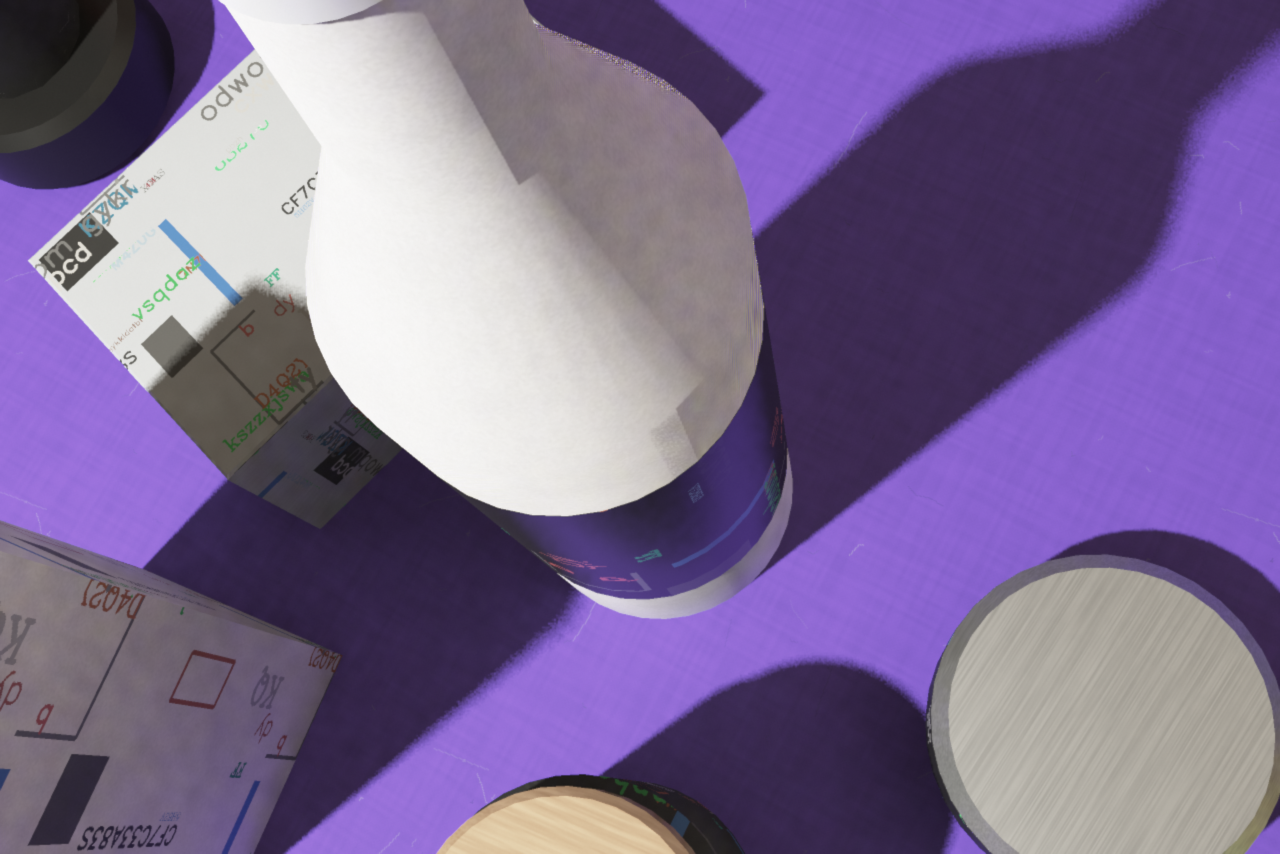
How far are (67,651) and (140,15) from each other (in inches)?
9.77

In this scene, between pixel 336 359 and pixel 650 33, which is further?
pixel 650 33

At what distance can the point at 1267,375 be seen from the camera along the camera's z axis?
0.402 metres

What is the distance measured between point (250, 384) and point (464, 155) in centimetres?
21.2

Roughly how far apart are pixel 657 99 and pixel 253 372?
18.3 cm

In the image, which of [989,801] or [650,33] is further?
[650,33]

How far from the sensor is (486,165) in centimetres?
17.8

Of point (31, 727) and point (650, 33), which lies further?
point (650, 33)

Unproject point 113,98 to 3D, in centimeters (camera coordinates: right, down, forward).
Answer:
(-16.3, -10.1, 44.4)

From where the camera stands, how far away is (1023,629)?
0.360 meters

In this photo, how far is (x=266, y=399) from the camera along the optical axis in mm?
368

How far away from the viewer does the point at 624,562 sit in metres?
0.316

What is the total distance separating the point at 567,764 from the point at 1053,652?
0.447 ft

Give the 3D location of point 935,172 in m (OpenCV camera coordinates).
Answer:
(0.089, -0.076, 0.431)

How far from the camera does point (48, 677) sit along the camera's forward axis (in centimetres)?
27.7

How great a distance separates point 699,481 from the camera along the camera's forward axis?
27.6cm

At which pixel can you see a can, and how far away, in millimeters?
(1105, 716), 352 millimeters

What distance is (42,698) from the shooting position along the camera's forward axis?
10.92 inches
